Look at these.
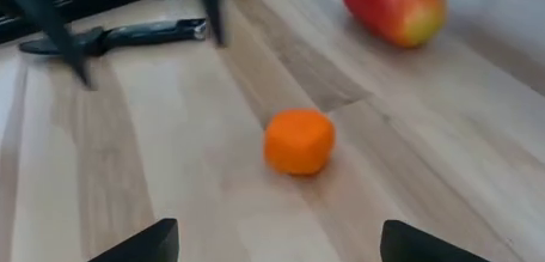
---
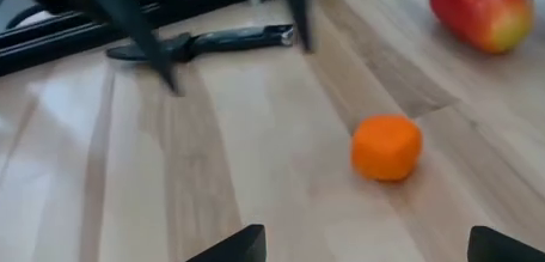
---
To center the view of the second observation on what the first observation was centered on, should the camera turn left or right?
Right.

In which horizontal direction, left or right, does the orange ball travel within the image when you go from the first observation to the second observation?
Right.

